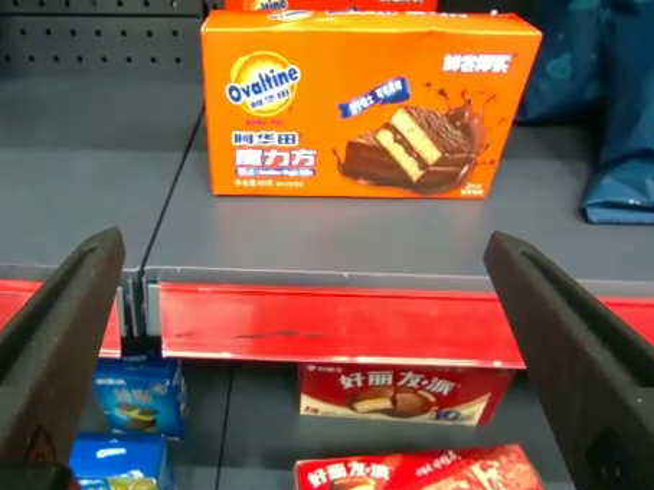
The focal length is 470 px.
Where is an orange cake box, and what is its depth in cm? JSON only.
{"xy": [365, 100], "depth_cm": 26.5}
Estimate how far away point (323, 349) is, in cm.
25.5
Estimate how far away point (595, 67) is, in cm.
35.4
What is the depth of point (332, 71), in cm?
25.4
